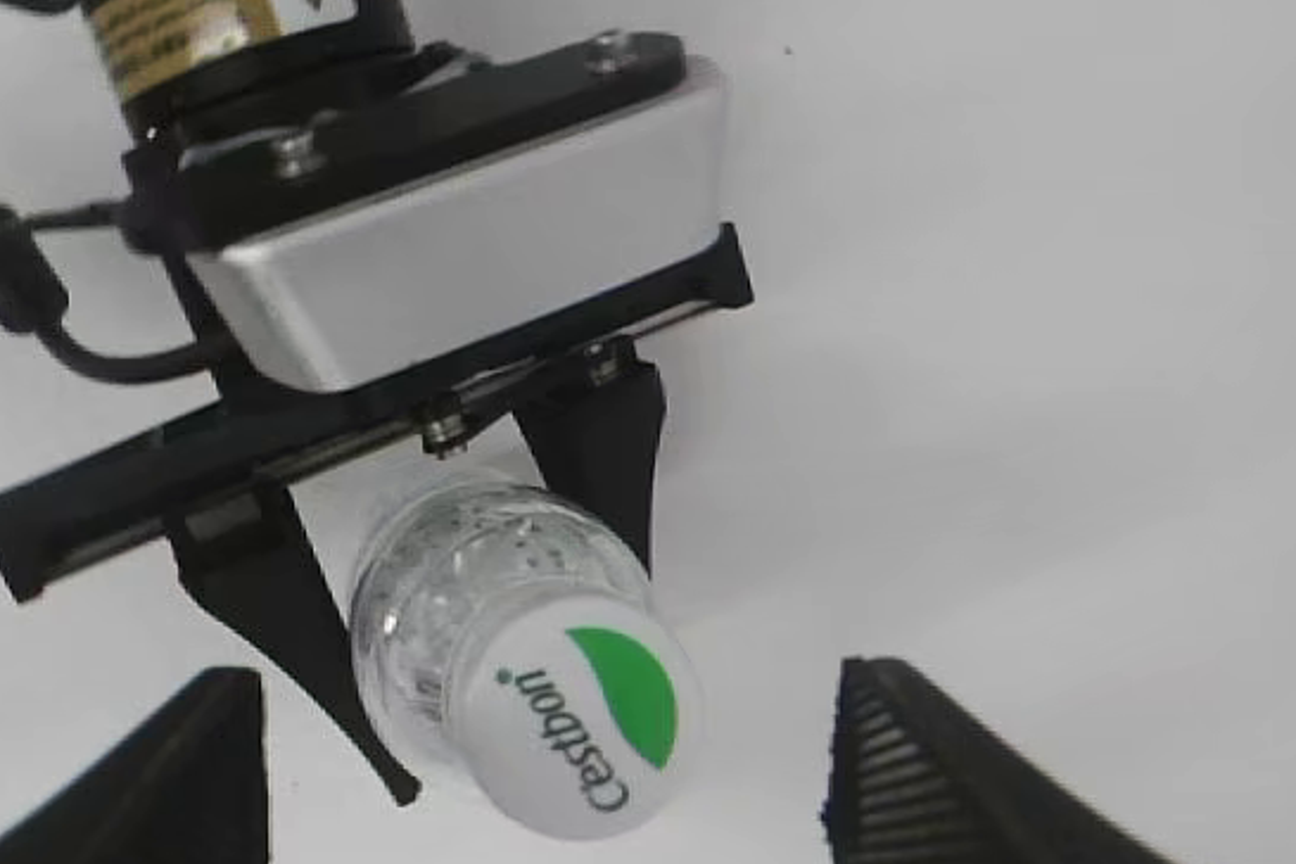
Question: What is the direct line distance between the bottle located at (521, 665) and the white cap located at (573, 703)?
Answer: About 0.8 cm apart.

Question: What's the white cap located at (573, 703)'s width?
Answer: My estimate is 2.9 cm.

